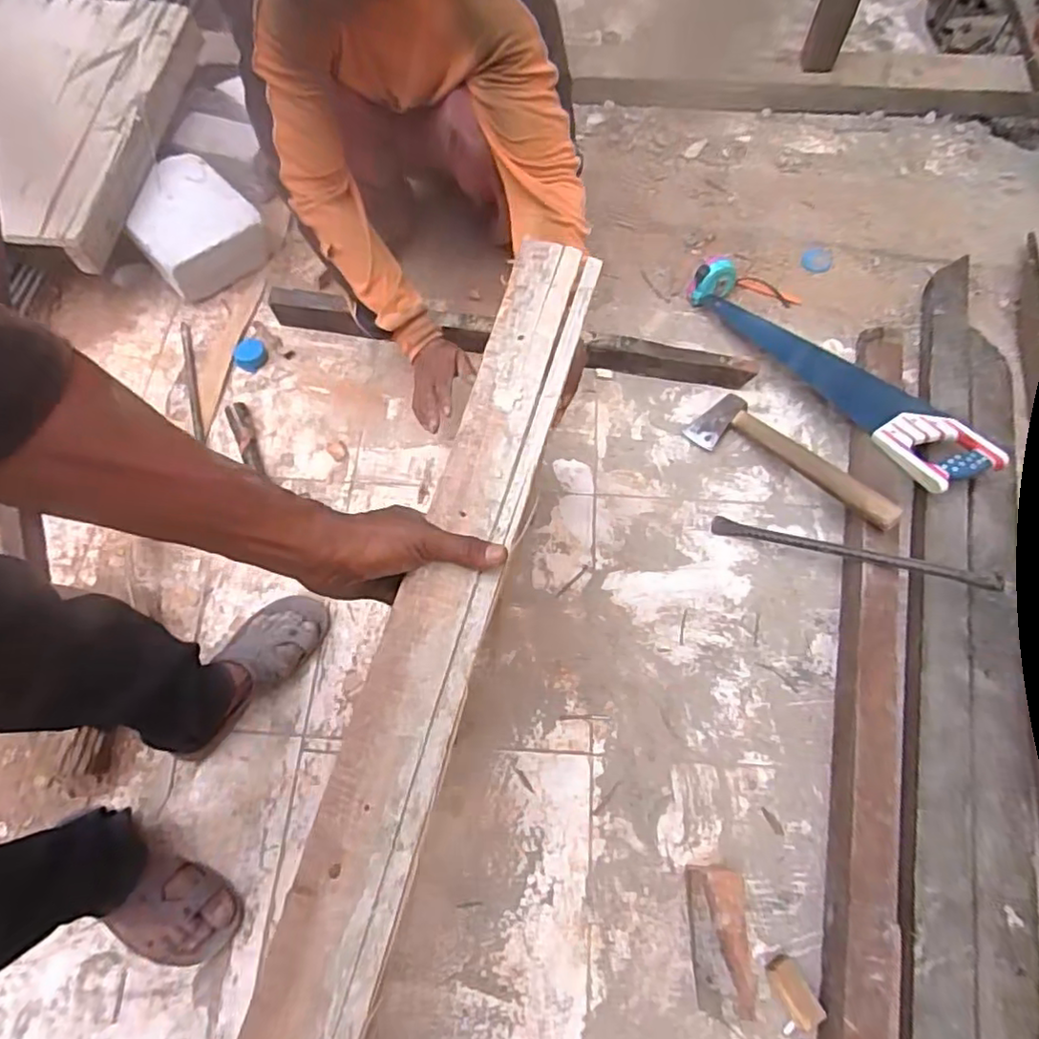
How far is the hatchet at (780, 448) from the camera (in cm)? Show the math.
Edges: (692, 420), (901, 515)
Physical size ≈ 36.0 cm
Apparent size = √((901 - 692)² + (515 - 420)²) = 230 px
Focal length ≈ 630 px
Depth = focal length × physical size / apparent size = 630 × 36.0 / 230 = 98.6 cm
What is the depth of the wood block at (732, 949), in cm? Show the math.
Edges: (721, 865), (741, 1019)
Physical size ≈ 18.6 cm
Apparent size = √((741 - 721)² + (1019 - 865)²) = 155 px
Depth = focal length × physical size / apparent size = 630 × 18.6 / 155 = 75.6 cm
